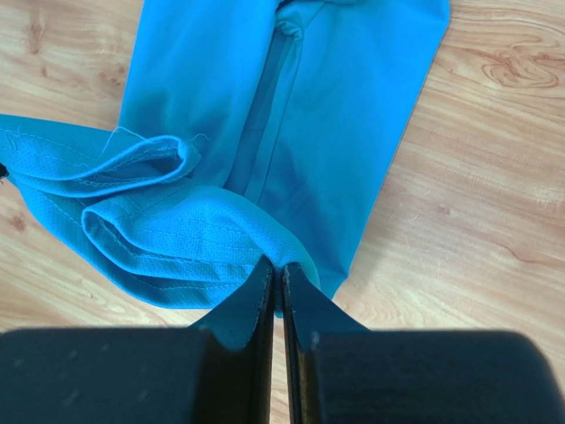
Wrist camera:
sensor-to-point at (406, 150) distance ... 0.267 m.
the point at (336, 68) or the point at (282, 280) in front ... The point at (282, 280).
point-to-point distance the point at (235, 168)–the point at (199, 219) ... 0.147 m.
